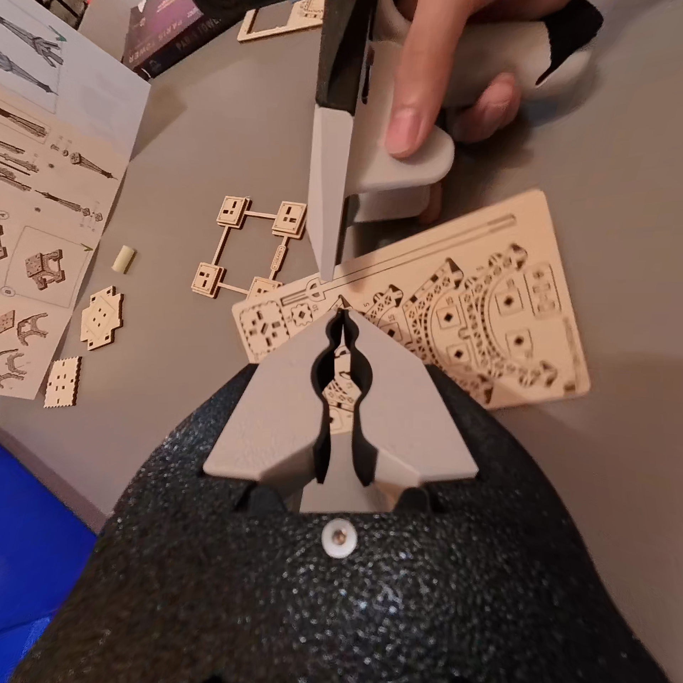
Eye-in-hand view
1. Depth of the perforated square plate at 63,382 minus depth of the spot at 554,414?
Estimated 146 millimeters.
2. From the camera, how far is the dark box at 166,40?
The dark box at 166,40 sits about 289 millimeters away.
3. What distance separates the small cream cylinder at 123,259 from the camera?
Roughly 271 millimeters.
